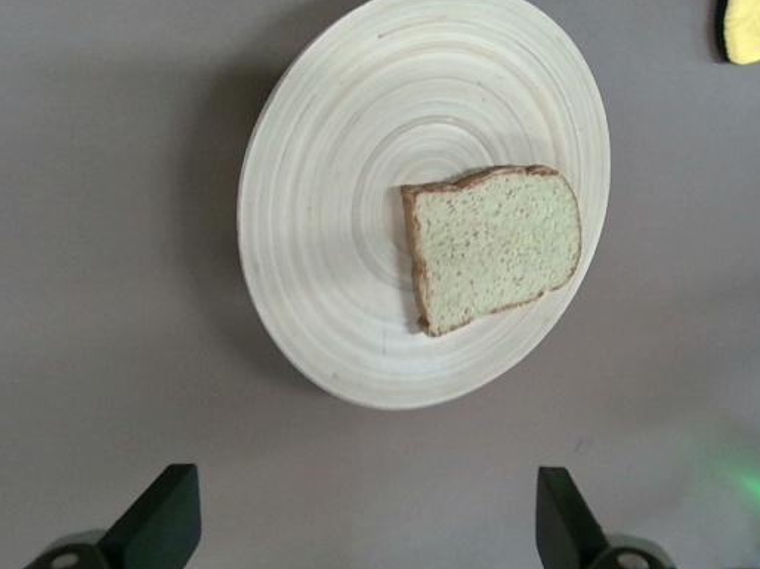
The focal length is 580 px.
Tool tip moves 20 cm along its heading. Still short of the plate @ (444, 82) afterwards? yep
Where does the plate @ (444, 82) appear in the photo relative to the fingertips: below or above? above
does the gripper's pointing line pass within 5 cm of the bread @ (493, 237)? nope
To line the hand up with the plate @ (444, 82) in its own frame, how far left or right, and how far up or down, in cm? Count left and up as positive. -3.8, 18.0
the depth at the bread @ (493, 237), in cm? 43.8
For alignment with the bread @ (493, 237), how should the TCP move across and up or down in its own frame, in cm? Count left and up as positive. -7.8, 7.4
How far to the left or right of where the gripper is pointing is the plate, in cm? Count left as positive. -3.8
